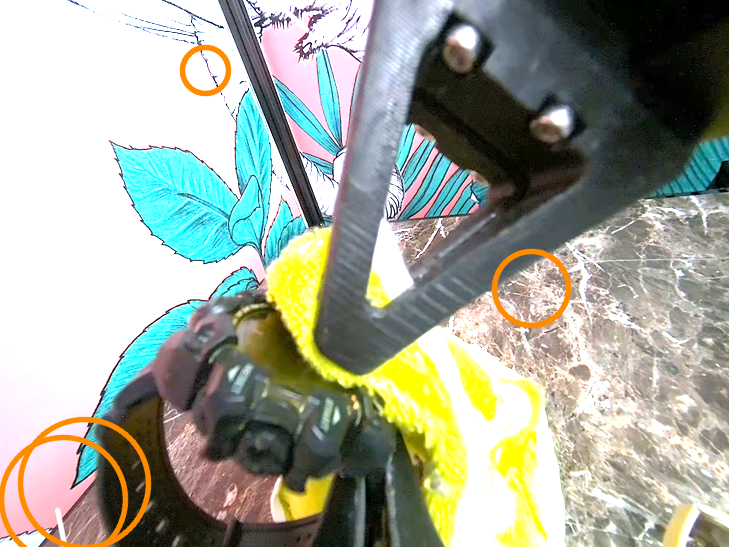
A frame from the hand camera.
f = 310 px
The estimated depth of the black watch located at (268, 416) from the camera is 6.4 centimeters.
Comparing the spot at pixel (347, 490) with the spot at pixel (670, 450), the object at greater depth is the spot at pixel (670, 450).
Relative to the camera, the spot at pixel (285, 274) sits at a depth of 7.0 centimeters.
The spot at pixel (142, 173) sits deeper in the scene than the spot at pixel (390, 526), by 36.7 centimeters.
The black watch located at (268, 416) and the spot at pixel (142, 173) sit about 48.8 centimeters from each other.
